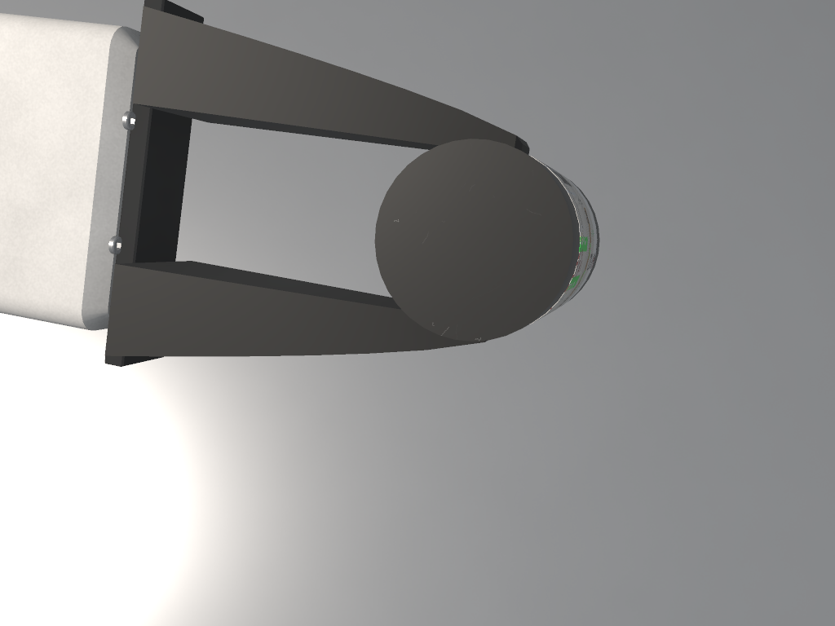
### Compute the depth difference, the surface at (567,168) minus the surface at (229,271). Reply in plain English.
Compared with the surface at (229,271), the surface at (567,168) is farther from the lens by 0.165 meters.

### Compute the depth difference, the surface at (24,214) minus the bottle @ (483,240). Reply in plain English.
Compared with the bottle @ (483,240), the surface at (24,214) is farther from the lens by 0.067 meters.

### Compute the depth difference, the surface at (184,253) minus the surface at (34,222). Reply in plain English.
Compared with the surface at (34,222), the surface at (184,253) is farther from the lens by 0.172 meters.

